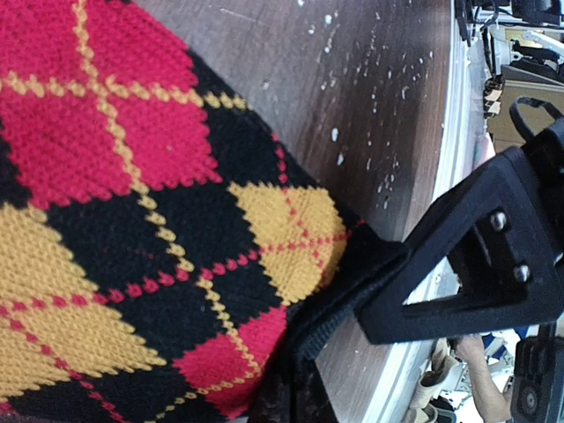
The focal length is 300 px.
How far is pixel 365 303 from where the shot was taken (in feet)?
0.33

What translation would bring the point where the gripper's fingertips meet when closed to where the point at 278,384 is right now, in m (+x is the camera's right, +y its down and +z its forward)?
(-0.004, -0.006, -0.017)

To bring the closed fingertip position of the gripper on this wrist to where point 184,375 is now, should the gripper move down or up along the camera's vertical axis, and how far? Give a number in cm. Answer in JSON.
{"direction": "up", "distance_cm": 1.8}

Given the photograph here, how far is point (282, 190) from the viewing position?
2.87 inches

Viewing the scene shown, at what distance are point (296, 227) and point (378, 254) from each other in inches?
1.39

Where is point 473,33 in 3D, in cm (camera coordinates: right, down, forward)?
(27.3, -27.8, 32.2)

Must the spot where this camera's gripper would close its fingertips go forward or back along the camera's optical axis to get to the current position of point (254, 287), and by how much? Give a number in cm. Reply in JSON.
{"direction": "back", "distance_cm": 2.4}

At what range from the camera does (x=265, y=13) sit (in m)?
0.06

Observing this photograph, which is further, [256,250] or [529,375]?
[529,375]

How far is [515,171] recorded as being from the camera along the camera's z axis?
83 mm

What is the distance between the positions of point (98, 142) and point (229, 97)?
28 mm

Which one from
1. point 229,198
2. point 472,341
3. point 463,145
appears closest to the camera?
point 229,198

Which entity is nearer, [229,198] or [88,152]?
[88,152]

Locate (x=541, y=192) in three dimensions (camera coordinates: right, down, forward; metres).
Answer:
(0.094, -0.010, 0.083)

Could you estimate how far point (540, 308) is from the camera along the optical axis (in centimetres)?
7.6

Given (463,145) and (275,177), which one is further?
(463,145)

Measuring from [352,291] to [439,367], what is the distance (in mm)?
538

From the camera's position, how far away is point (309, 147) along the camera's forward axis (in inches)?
3.47

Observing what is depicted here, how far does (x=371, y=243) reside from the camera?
98mm

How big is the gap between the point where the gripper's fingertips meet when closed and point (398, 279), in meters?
0.05

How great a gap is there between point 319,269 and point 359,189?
0.05m

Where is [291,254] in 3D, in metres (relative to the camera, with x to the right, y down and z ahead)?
(0.000, 0.009, 0.077)

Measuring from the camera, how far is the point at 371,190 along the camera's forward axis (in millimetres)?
128

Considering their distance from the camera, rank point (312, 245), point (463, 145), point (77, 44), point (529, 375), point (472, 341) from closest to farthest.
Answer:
point (77, 44)
point (312, 245)
point (529, 375)
point (463, 145)
point (472, 341)

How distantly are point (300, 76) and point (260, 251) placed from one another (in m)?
0.05

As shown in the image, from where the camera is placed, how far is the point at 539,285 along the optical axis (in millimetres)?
77

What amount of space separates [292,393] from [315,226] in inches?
1.92
